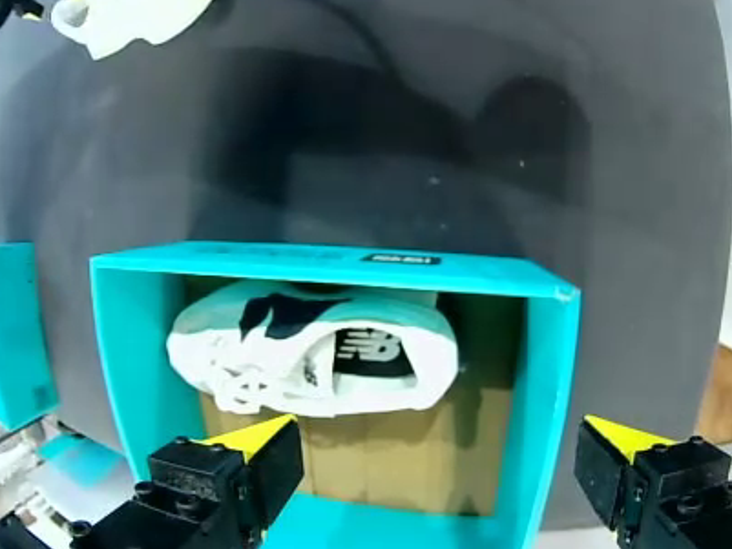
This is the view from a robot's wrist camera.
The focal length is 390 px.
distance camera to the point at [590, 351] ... 32.5 cm
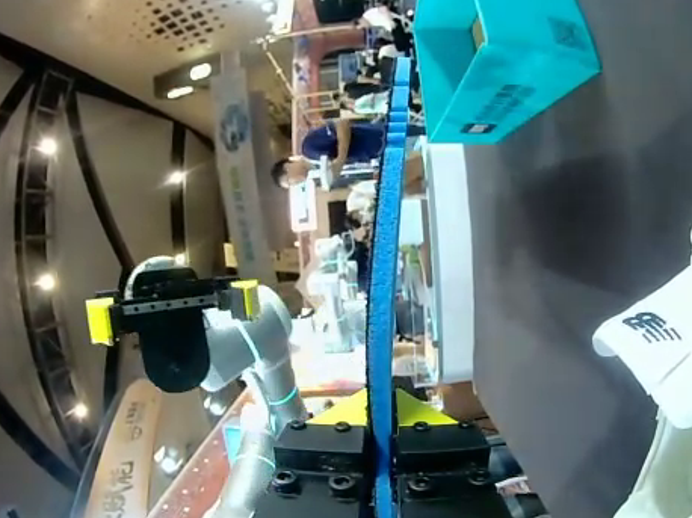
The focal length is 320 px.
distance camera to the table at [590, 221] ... 29.2 cm
